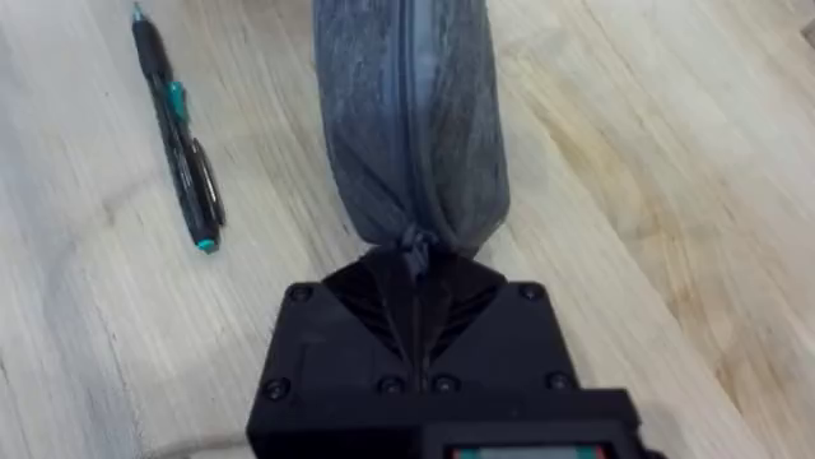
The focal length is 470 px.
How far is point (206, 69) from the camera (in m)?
0.248
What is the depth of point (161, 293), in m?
0.214
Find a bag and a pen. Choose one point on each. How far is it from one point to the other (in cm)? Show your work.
Bag: pixel (403, 50), depth ≈ 14.9 cm
Pen: pixel (199, 199), depth ≈ 21.8 cm
Difference across the image ≈ 10.7 cm
Depth difference = 21.8 - 14.9 = 6.9 cm
Distance = sqrt(difference across the image^2 + depth difference^2) = sqrt(10.7^2 + 6.9^2) = 12.7 cm
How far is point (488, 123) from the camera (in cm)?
19.9
